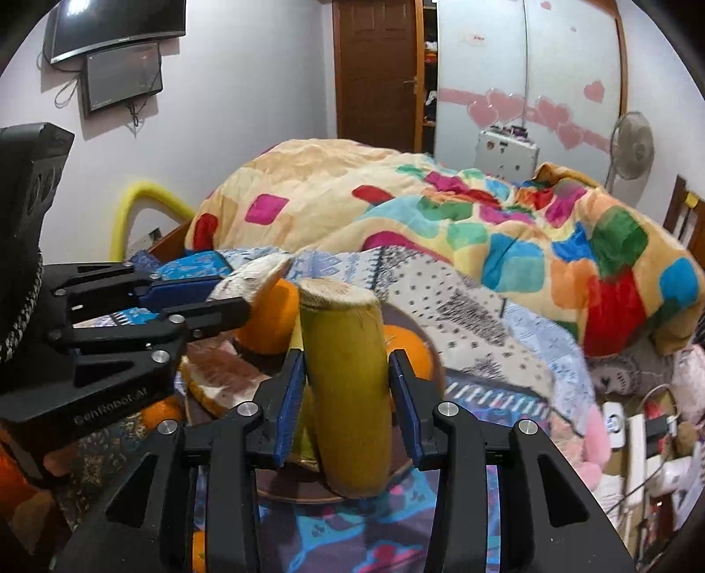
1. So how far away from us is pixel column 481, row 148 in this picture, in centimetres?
124.3 centimetres
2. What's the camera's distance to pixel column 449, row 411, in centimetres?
7.4 centimetres
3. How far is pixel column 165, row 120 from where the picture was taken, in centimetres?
92.4 centimetres
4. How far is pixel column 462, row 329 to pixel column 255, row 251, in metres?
0.350 metres
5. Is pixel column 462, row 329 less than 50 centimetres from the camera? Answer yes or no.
yes
